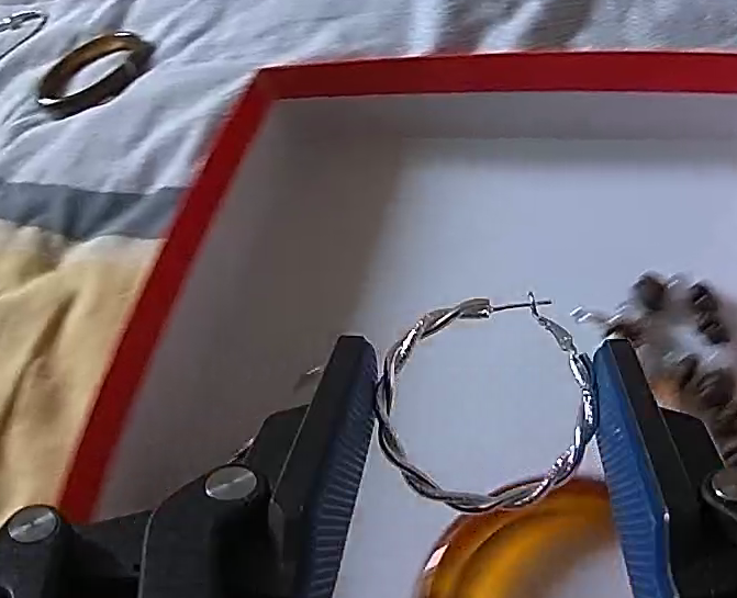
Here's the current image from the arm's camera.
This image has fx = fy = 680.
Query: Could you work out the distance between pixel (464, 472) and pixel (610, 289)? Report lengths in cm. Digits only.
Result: 6.9
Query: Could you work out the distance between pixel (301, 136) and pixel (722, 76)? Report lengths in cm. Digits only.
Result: 15.7
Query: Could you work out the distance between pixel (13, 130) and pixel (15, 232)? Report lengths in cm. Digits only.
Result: 9.7
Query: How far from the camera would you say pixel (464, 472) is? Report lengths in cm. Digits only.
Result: 18.0
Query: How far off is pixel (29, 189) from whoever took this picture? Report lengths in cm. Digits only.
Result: 30.8
